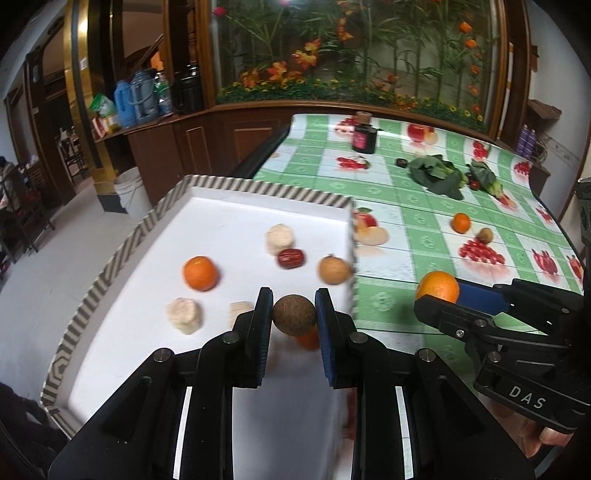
Prompt: What is the depth separation between the point at (338, 407) and the white tray seen at (236, 207), the farther of the two?
[1] 0.326 m
[2] 0.159 m
Response: [2] 0.159 m

Prompt: Which of these two is further from the camera: the point at (295, 391), the brown round fruit seen at (294, 315)?
[1] the brown round fruit seen at (294, 315)
[2] the point at (295, 391)
Response: [2] the point at (295, 391)

Prompt: From the camera, how far is the point at (213, 109)?
[1] 1.096 m
[2] 1.640 m
Response: [1] 1.096 m

Prompt: Would you say the point at (302, 414) sits under 0.05 m away from the camera?
[1] Yes
[2] No
Response: [2] No

Prompt: Depth to the point at (337, 93), please.
[1] 1.898 m
[2] 1.059 m
Response: [2] 1.059 m

Prompt: depth of the point at (283, 419)
[1] 0.026 m
[2] 0.073 m
[3] 0.123 m
[4] 0.043 m
Response: [3] 0.123 m

